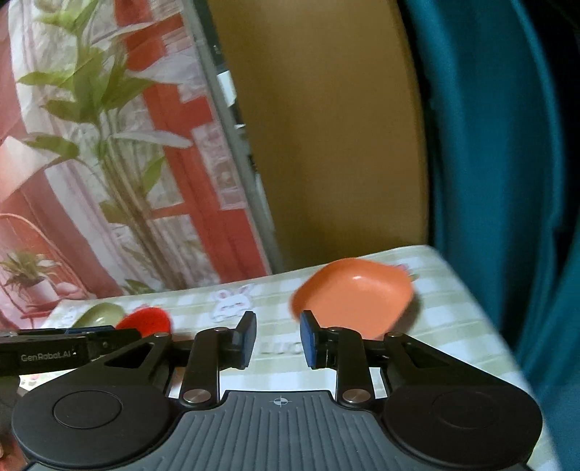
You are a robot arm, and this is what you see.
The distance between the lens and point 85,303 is 55.9cm.
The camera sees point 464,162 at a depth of 28.9cm.
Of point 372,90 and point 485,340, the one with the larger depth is point 372,90.
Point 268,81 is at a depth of 36.8cm.
